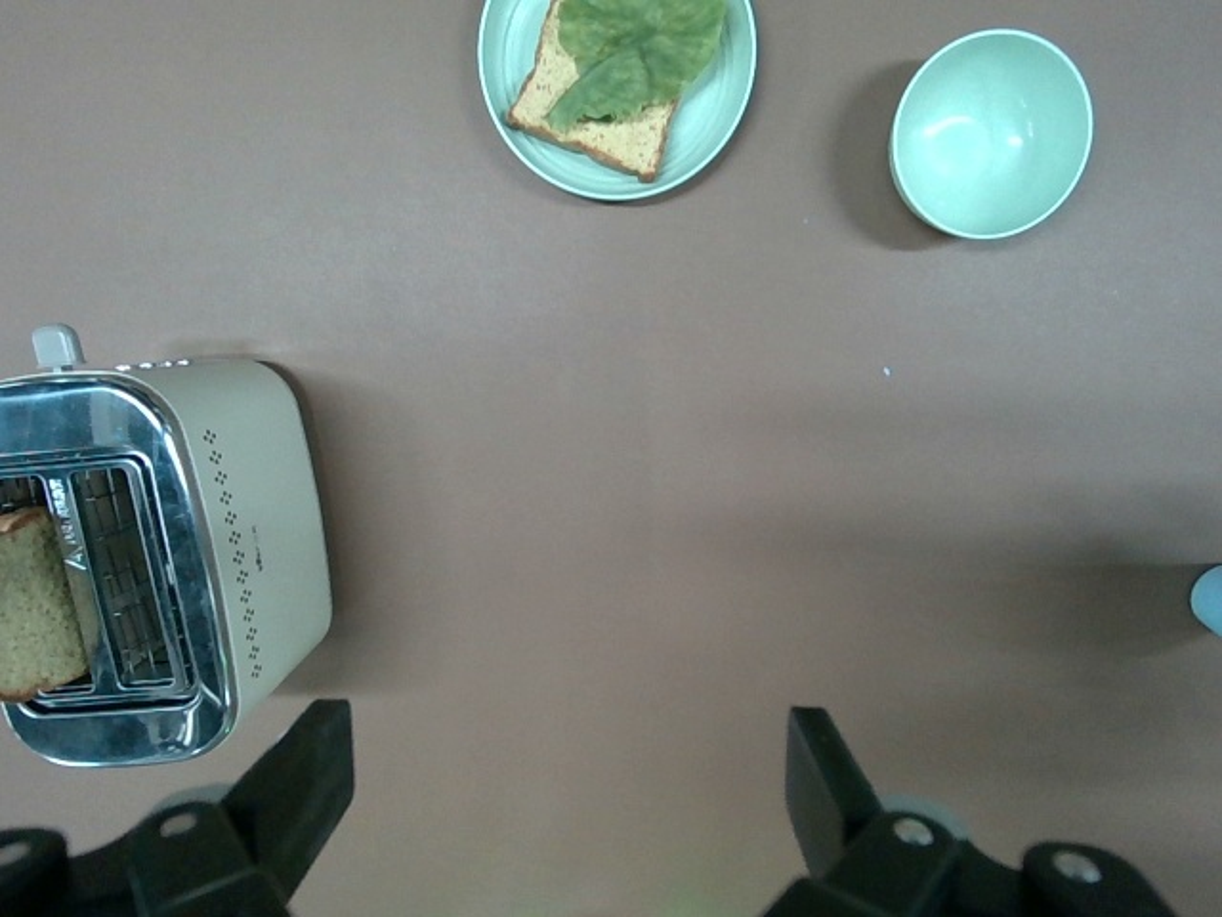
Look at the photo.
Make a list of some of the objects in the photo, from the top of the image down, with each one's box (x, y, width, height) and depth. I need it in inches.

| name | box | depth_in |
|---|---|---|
| mint green plate | [477, 0, 279, 201] | 21.2 |
| bread slice | [506, 0, 172, 183] | 21.0 |
| green lettuce leaf | [548, 0, 178, 132] | 20.2 |
| light blue round object | [890, 29, 202, 210] | 21.1 |
| silver toaster | [0, 325, 332, 441] | 17.1 |
| bread slice | [0, 508, 88, 195] | 17.3 |
| light blue round object | [880, 795, 90, 46] | 25.7 |

